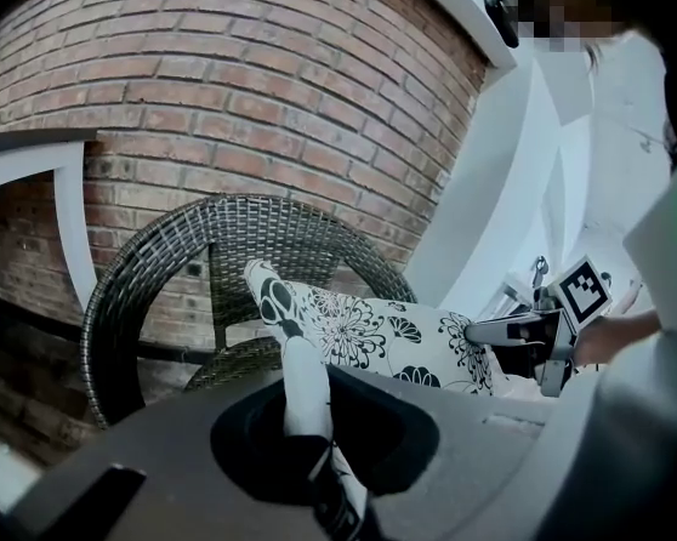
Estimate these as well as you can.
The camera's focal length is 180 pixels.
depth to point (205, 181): 0.32 m
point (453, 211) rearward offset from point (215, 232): 0.29 m
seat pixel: (237, 359)
